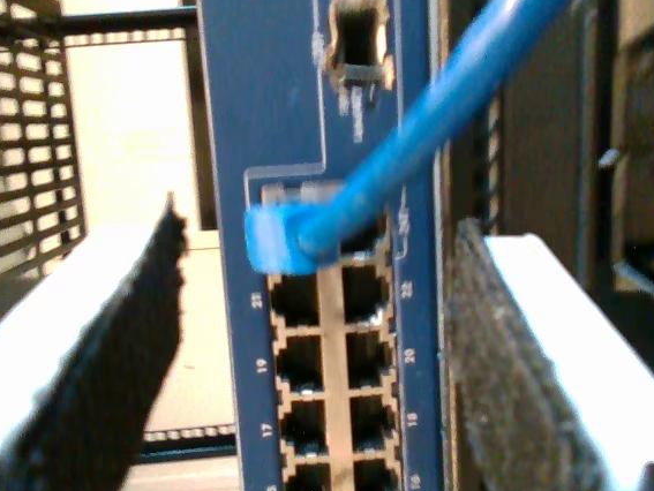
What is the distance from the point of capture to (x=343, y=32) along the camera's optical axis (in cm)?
14.2

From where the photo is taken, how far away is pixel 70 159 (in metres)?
0.55

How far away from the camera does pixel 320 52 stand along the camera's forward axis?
0.14 m

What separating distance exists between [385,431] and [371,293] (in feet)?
0.11

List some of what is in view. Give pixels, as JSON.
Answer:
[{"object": "cable", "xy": [415, 130]}]

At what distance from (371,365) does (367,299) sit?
16mm

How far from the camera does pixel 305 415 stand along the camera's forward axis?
0.16m

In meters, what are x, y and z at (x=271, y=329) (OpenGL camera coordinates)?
(-0.012, -0.019, -0.156)

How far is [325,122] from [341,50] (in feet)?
0.05

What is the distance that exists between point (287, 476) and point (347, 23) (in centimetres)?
10.1

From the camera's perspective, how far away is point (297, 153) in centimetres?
14.8

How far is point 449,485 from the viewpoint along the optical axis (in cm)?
15.6

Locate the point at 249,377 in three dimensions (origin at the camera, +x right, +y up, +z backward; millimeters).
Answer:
(-17, -30, -158)

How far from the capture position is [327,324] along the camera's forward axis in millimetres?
155

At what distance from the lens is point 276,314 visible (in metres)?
0.15
